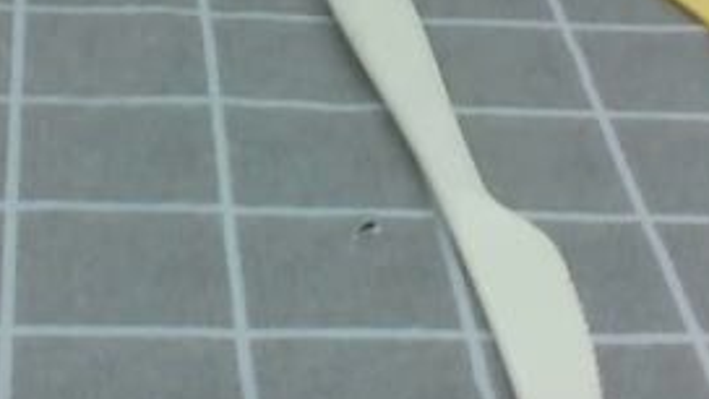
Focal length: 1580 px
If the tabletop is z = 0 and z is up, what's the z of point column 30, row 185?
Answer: around 0.0 inches
